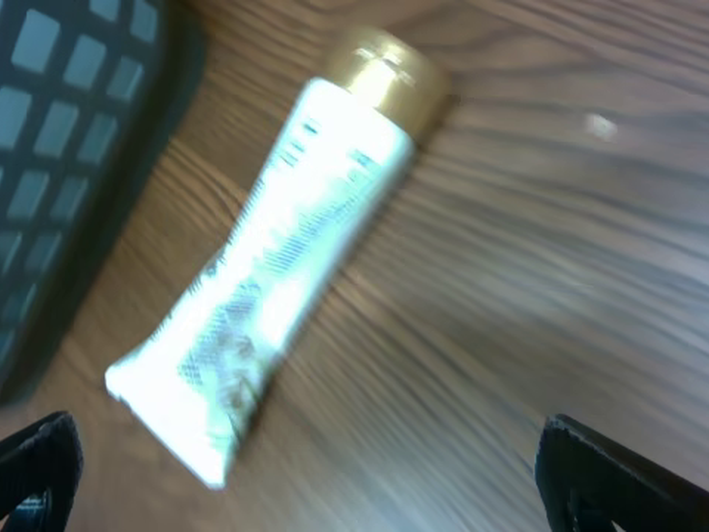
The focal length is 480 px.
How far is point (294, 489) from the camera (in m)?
0.24
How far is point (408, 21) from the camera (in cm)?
21.4
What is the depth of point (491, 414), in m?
0.19
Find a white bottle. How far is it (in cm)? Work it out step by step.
Location: (189, 379)
Edges: (160, 437), (390, 38)
Span in the image = sqrt((390 - 160)^2 + (437 - 38)^2) = 461 px
Physical span: about 20.7 cm
Depth = focal length * physical span / span in the image = 480 * 20.7 / 461 = 21.6 cm
